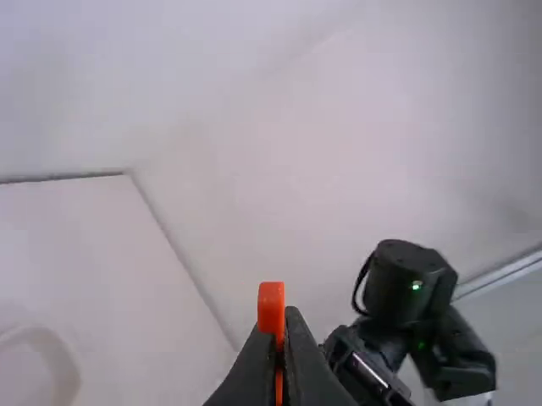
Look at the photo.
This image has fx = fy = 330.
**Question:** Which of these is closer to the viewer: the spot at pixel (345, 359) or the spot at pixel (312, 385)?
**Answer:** The spot at pixel (312, 385).

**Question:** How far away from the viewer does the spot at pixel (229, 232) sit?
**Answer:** About 101.8 centimeters.

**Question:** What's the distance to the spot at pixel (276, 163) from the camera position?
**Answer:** About 96.6 centimeters.

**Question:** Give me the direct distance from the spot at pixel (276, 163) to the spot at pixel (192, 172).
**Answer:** About 25.8 centimeters.

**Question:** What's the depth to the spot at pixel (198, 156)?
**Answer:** About 99.3 centimeters.

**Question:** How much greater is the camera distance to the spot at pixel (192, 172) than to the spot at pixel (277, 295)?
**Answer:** About 93.5 centimeters.

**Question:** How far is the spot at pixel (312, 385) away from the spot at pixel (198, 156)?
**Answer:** About 98.5 centimeters.

